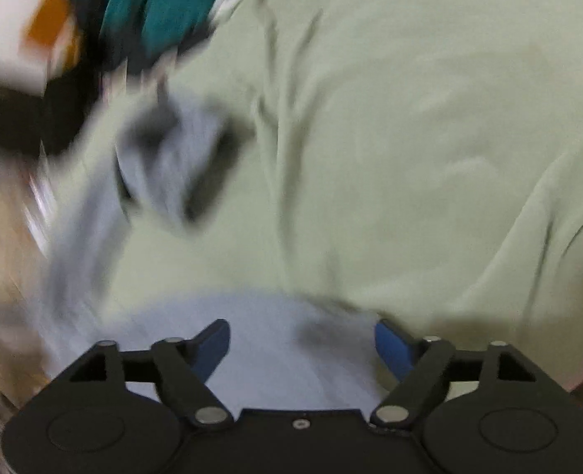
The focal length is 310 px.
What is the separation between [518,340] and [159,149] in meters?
0.431

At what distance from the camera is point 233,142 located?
0.334 metres

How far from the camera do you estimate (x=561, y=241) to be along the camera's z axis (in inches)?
5.68

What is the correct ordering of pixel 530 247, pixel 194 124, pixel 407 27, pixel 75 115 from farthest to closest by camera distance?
pixel 75 115
pixel 194 124
pixel 407 27
pixel 530 247

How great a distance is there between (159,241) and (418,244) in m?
0.324

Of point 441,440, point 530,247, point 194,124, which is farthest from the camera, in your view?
point 194,124

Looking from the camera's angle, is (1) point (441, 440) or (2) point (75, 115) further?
(2) point (75, 115)

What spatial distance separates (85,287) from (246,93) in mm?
485

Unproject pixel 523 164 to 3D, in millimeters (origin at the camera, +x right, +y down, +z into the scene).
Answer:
(159, -52, 166)

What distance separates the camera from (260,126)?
0.313 metres

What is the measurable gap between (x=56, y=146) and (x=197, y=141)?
69.2cm

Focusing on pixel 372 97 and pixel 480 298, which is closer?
pixel 480 298

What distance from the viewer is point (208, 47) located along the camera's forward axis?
41.3cm

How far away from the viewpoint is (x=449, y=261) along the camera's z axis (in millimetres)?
191

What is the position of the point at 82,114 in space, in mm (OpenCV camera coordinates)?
(-575, -341, 663)

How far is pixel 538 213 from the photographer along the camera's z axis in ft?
0.500

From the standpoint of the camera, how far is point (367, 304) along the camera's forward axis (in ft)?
0.723

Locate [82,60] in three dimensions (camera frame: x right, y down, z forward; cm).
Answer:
(-57.1, -48.4, 59.6)

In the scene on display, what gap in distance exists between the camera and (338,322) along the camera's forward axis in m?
0.228

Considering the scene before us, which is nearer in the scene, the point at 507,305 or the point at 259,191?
the point at 507,305

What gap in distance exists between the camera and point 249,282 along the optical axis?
291mm

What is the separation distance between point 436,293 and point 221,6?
50.8 cm

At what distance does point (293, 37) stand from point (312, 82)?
0.090 meters
